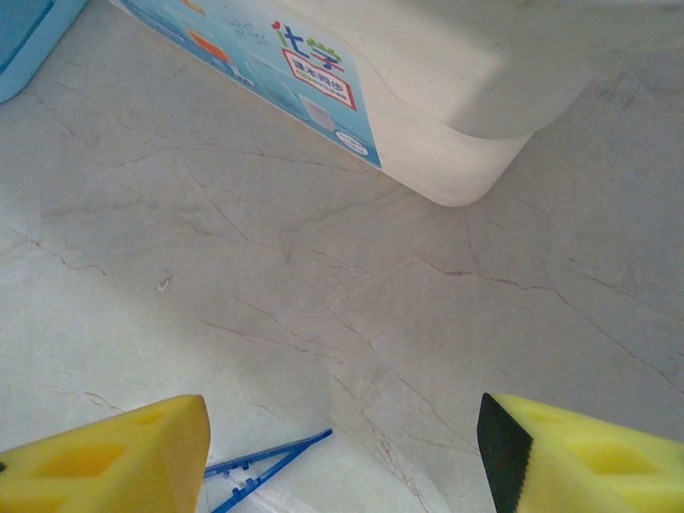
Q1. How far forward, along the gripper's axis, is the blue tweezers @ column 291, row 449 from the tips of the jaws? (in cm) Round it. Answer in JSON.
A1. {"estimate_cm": 7}

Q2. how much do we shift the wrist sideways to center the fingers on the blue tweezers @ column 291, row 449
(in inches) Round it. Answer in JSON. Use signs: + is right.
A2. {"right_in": -1}

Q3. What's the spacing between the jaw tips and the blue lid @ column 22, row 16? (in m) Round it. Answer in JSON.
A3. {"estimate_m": 0.34}

